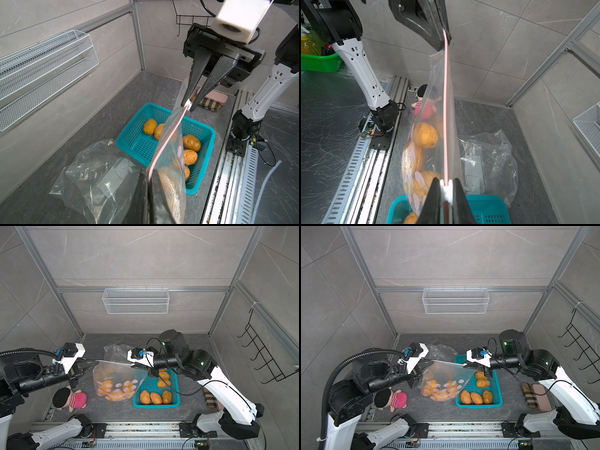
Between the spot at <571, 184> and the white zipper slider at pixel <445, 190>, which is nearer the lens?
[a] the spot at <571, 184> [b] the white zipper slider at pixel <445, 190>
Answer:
b
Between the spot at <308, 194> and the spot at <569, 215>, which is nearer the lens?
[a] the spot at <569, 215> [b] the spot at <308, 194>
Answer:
b
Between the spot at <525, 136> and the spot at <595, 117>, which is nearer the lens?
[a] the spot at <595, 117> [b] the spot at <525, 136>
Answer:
a
